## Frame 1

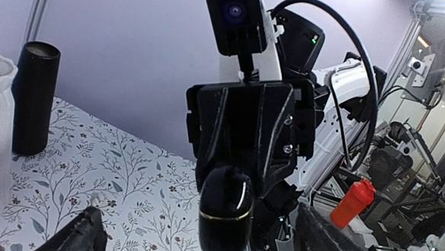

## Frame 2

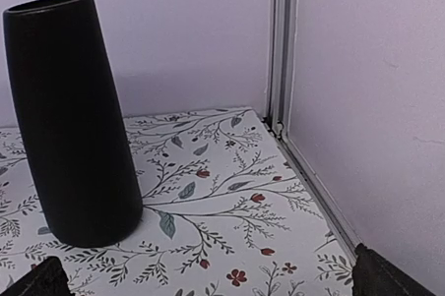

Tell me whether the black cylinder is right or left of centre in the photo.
left
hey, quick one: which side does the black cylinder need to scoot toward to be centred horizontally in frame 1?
right
